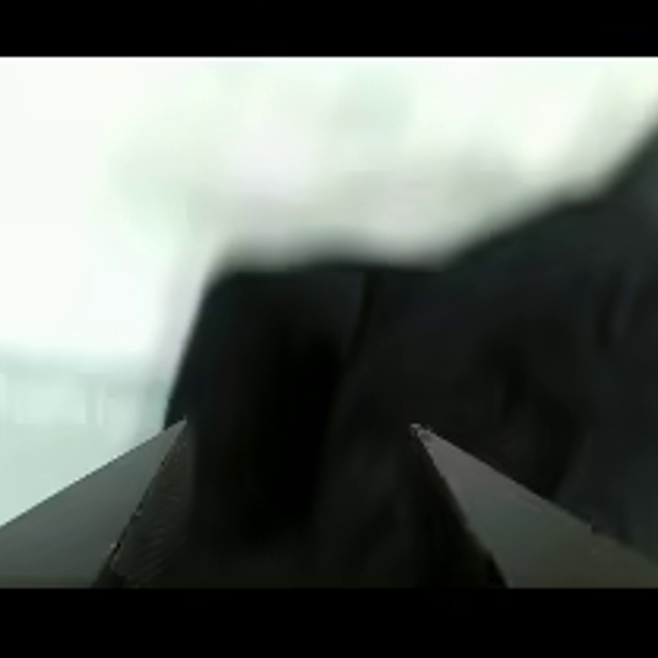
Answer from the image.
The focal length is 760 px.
Estimate how far from the lens the spot at pixel (x=26, y=349) is. Roughly is fine.
23 centimeters
Camera-to-spot at pixel (x=257, y=223) range? Roughly is fine.
28 centimeters
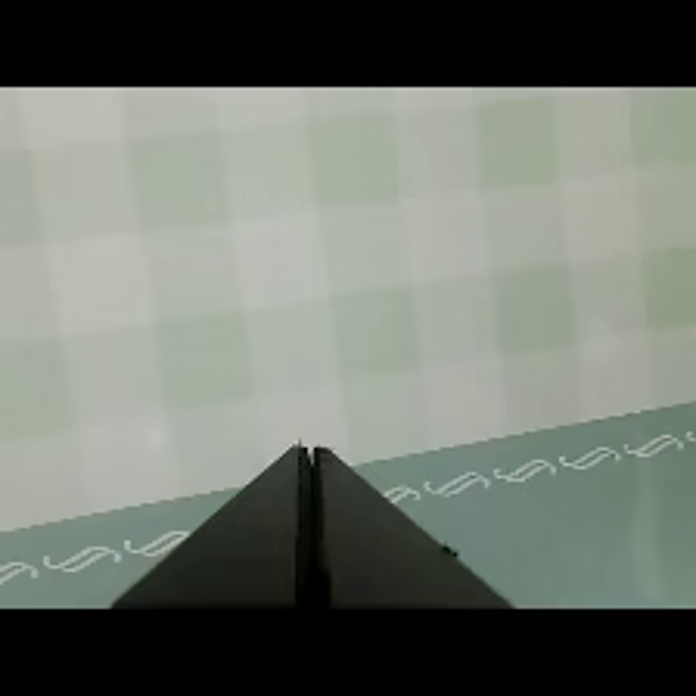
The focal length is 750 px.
Estimate how far from the lens the spot at pixel (x=287, y=228) is. Roughly is fine.
33 centimeters
Camera-to-spot at pixel (x=399, y=330) range? Roughly is fine.
34 centimeters
